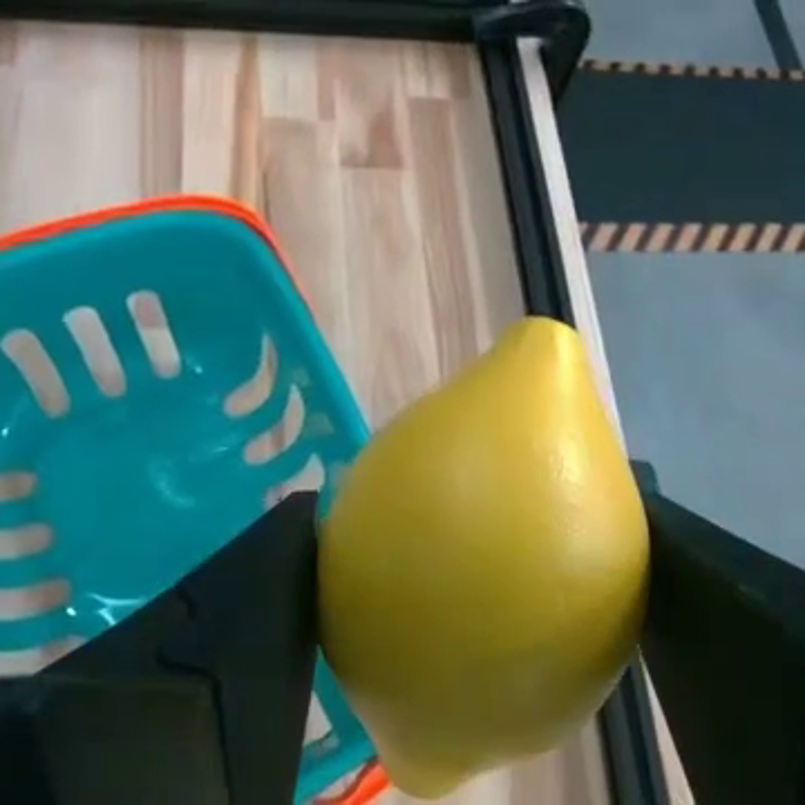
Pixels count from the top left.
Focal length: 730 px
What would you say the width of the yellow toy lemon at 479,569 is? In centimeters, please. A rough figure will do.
The yellow toy lemon at 479,569: about 4 centimeters.
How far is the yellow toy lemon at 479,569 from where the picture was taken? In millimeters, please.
Approximately 82 millimeters.
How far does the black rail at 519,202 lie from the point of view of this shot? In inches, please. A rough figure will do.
17 inches or so.
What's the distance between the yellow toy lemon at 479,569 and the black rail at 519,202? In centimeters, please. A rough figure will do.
Best guess: 37 centimeters.
